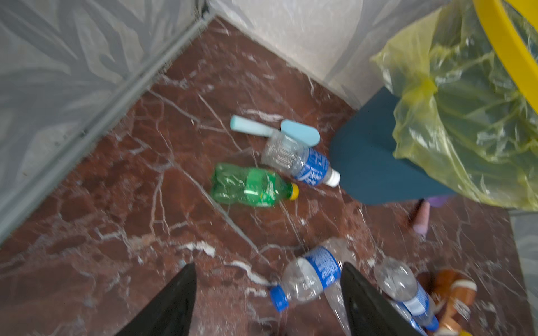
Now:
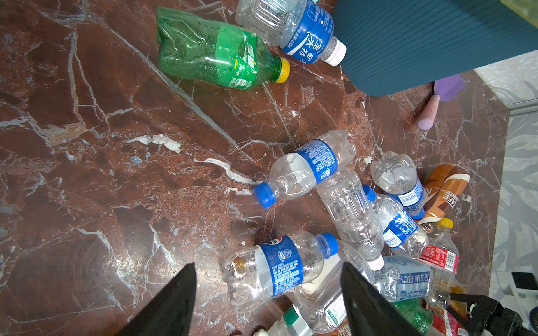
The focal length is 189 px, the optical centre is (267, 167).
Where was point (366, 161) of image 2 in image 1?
[370, 264]
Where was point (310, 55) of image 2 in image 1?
[313, 182]
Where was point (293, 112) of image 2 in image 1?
[302, 221]
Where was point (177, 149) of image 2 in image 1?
[212, 254]
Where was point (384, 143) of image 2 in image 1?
[384, 246]
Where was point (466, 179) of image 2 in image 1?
[473, 287]
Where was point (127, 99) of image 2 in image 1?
[184, 215]
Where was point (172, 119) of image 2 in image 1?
[212, 229]
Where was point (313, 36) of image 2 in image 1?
[314, 171]
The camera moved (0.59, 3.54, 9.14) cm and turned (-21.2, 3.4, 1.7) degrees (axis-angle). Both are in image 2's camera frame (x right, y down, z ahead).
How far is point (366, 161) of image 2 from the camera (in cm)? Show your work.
Same point in image 1: (370, 264)
Lens distortion: small, but non-square pixels can throw off triangulation
Estimated depth ≈ 35.5 cm
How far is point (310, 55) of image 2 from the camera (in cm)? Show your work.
Same point in image 1: (313, 182)
Lens distortion: small, but non-square pixels can throw off triangulation
Estimated depth ≈ 26.4 cm
